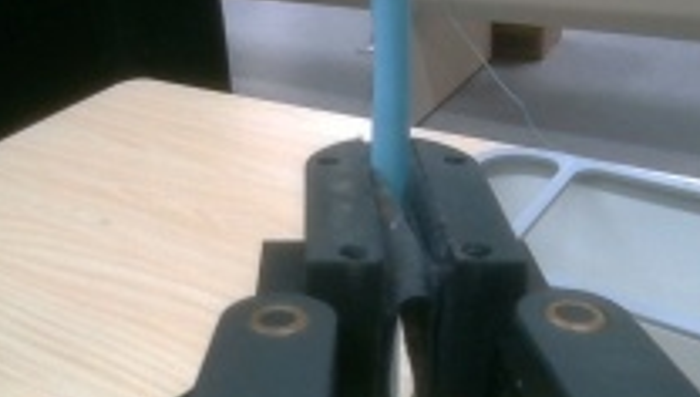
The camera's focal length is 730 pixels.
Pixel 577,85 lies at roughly 197.6 cm from the camera.
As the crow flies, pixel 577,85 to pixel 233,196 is 166.4 cm.
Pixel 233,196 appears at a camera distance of 49.1 cm.
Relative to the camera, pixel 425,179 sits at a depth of 9.8 cm.
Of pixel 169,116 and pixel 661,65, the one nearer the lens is pixel 169,116.
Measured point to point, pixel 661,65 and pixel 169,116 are 178.2 cm apart.
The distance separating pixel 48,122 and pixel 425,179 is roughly 58.5 cm.
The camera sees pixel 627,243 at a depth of 27.9 cm.
